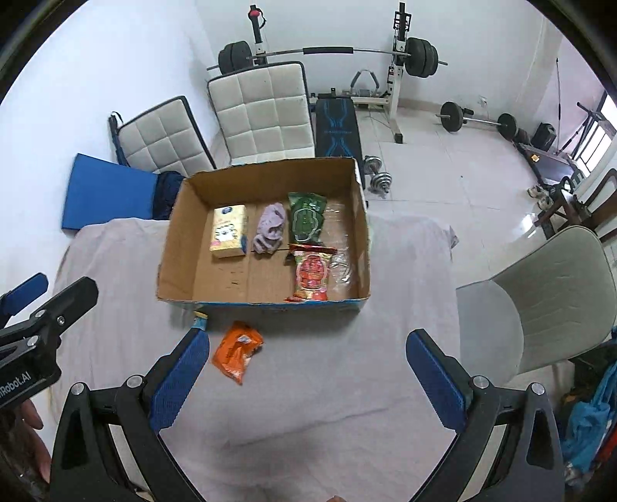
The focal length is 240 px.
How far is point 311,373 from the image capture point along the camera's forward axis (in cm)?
36.0

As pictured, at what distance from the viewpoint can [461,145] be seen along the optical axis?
150.0cm

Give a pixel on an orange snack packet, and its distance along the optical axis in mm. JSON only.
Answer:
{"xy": [237, 350], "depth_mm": 361}

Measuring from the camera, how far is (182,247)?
1.316 ft

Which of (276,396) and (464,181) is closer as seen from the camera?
(276,396)

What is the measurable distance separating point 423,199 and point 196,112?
1.670m

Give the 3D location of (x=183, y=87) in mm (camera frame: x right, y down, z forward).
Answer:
(-820, -1171, 1090)

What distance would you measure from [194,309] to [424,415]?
455 mm

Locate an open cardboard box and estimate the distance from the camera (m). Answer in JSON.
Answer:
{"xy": [176, 251], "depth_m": 0.380}

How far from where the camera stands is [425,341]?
9.1 cm

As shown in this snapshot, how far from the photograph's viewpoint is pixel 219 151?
5.447ft

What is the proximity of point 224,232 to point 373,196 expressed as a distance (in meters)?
1.121

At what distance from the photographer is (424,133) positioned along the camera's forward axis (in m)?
1.566

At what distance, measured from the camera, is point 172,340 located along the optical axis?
39.9 cm

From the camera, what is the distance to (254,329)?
39.7cm

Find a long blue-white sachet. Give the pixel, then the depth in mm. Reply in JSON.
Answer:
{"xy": [201, 321], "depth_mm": 403}

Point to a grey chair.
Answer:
(548, 294)

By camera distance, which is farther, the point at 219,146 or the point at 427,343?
the point at 219,146

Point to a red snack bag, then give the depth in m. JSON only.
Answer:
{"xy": [311, 275], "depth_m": 0.381}

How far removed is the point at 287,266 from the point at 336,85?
6.156 ft

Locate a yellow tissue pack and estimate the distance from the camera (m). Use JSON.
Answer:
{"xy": [228, 234], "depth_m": 0.410}

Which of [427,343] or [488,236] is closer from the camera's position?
[427,343]

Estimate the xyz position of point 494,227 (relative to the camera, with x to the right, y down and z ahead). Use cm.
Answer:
(121.4, -23.5, 118.1)
